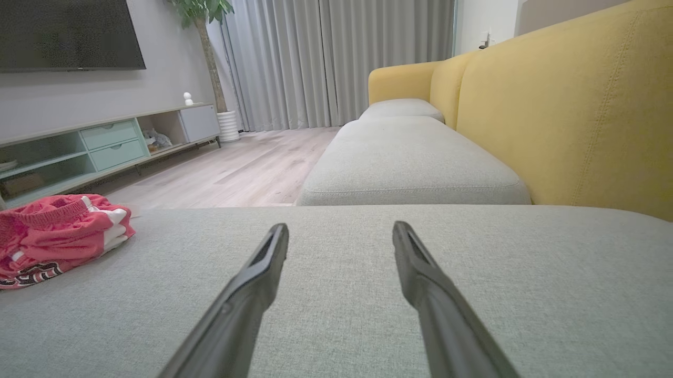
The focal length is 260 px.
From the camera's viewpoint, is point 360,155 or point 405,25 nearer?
point 360,155

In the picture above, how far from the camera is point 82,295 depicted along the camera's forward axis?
0.287 metres

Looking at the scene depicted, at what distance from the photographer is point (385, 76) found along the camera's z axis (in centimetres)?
263.4

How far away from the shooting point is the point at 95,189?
199.4 centimetres

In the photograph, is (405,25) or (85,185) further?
(405,25)

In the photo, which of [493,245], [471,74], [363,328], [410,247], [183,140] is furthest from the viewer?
[183,140]

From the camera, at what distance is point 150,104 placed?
8.267 ft

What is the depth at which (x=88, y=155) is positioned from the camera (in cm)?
171.2

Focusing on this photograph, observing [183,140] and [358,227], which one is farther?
[183,140]

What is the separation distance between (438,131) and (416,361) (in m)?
0.987

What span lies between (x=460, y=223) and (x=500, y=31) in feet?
6.247

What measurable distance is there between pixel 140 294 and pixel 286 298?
0.169 metres

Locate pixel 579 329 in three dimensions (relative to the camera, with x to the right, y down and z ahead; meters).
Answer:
(0.190, 0.094, 0.195)

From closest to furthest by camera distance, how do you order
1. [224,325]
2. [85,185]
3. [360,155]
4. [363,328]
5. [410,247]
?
[224,325] → [410,247] → [363,328] → [360,155] → [85,185]

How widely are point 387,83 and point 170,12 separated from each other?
2.457 m

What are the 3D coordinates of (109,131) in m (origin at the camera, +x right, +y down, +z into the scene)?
(-1.663, -0.578, 1.835)

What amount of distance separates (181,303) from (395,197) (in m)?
0.467

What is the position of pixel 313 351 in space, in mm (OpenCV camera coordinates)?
(-19, 110, 201)

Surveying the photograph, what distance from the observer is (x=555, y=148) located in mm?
529

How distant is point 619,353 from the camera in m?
0.175

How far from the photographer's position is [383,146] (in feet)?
2.677

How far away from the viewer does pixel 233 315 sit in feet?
0.221

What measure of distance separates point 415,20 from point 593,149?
3387mm
